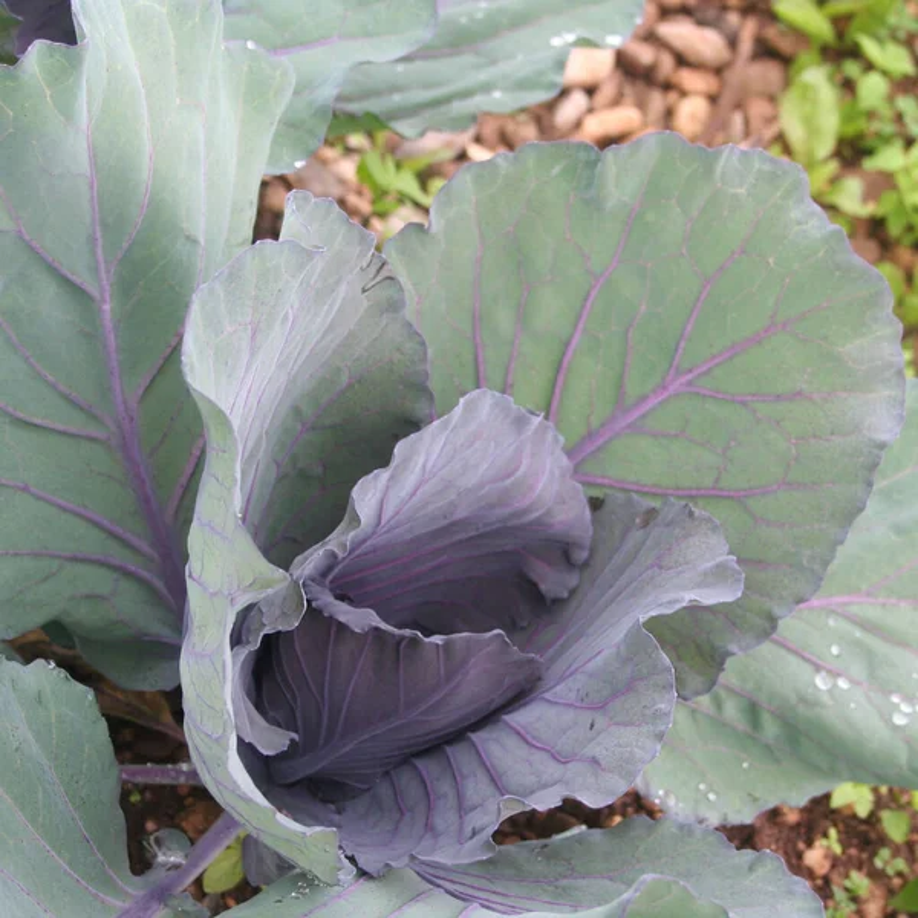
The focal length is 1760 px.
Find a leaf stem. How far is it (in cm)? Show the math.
Position in the image: (161, 774)
Edges: (121, 773), (199, 776)
Span in pixels = sqrt((199 - 121)^2 + (776 - 773)^2) = 78 px
True span: about 2.4 cm
Depth = focal length * true span / span in pixels = 1760 * 2.4 / 78 = 54.2 cm
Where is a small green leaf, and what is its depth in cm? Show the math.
Position in the image: (811, 115)
Edges: (808, 164), (814, 68)
Span in pixels = sqrt((814 - 808)^2 + (164 - 68)^2) = 96 px
True span: about 4.6 cm
Depth = focal length * true span / span in pixels = 1760 * 4.6 / 96 = 84.3 cm
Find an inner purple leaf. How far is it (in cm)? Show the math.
Position in the image: (375, 693)
Edges: (262, 712), (540, 666)
Span in pixels = sqrt((540 - 262)^2 + (712 - 666)^2) = 282 px
True span: about 7.7 cm
Depth = focal length * true span / span in pixels = 1760 * 7.7 / 282 = 48.1 cm
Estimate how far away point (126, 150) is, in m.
0.464
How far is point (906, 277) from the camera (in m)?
0.838
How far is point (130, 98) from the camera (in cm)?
46.3
